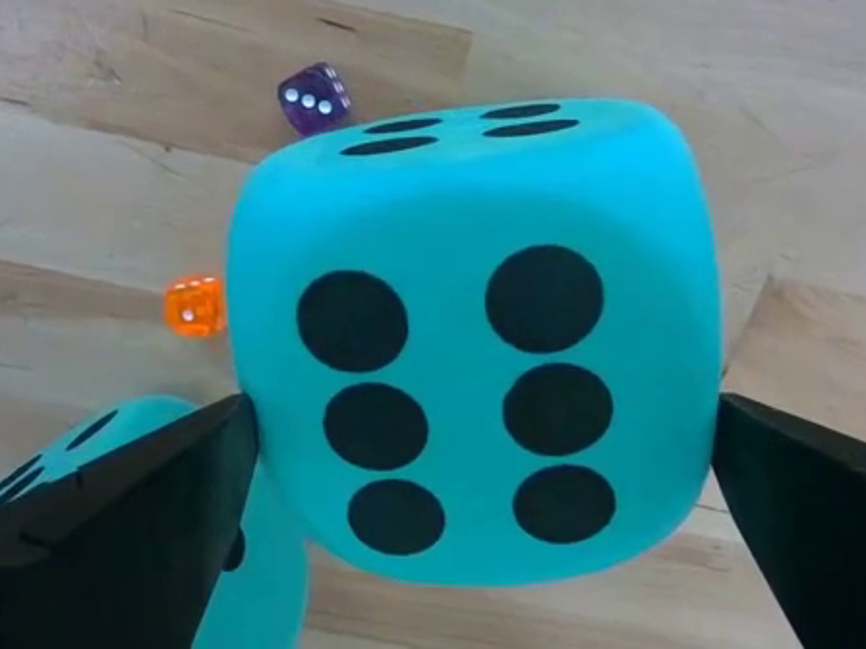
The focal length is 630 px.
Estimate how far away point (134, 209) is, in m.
0.176
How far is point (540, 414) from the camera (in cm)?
9.6
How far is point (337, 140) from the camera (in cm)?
11.5
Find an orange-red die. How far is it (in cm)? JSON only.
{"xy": [198, 290], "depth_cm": 17.4}
